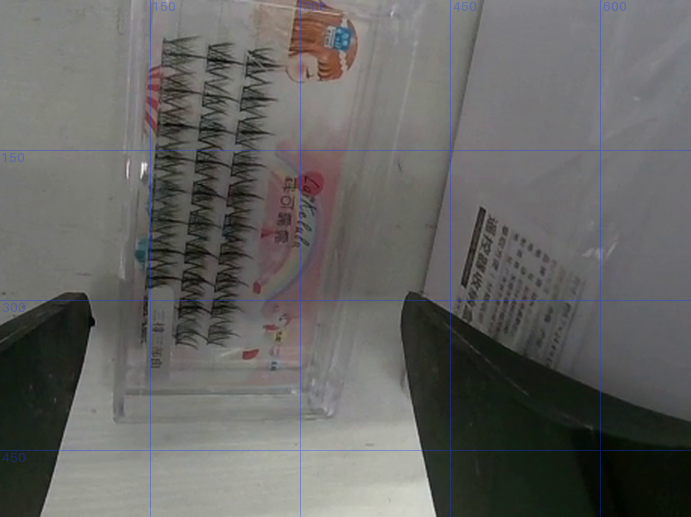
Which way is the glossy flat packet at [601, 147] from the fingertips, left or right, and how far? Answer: 0.069 metres right, more or less.
